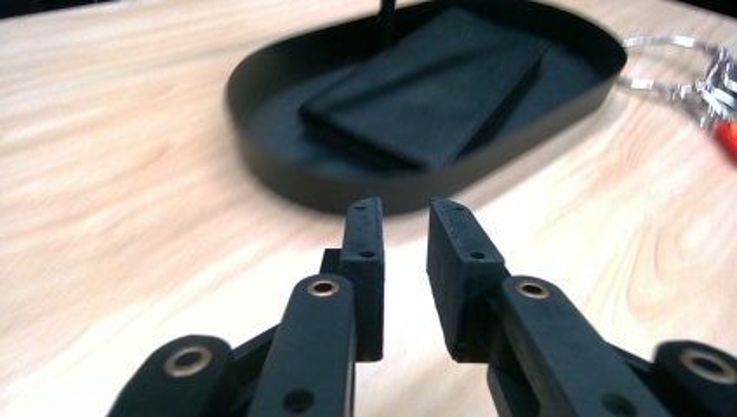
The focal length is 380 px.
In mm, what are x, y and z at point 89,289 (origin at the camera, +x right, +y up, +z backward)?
(-117, -34, -156)

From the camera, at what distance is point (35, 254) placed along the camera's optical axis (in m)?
0.166

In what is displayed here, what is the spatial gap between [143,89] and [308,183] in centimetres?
16.7

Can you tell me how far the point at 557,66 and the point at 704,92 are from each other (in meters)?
0.102

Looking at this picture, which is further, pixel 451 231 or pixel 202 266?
pixel 202 266

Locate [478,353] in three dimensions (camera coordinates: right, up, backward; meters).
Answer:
(0.023, -0.031, -0.080)

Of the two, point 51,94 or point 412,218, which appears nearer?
point 412,218

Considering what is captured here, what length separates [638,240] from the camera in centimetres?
19.1

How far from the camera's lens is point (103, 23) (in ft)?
1.052

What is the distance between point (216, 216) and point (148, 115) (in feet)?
0.341

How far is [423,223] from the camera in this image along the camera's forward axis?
19.1 cm

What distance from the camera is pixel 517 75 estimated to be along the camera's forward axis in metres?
0.260

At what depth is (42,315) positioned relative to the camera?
14.8 centimetres

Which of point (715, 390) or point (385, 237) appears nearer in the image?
point (715, 390)

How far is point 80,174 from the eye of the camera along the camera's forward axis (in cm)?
20.0

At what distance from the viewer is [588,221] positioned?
19.8 centimetres

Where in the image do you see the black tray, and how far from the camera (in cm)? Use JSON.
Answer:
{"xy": [287, 164], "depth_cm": 17.2}

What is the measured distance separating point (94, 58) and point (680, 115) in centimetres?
43.7
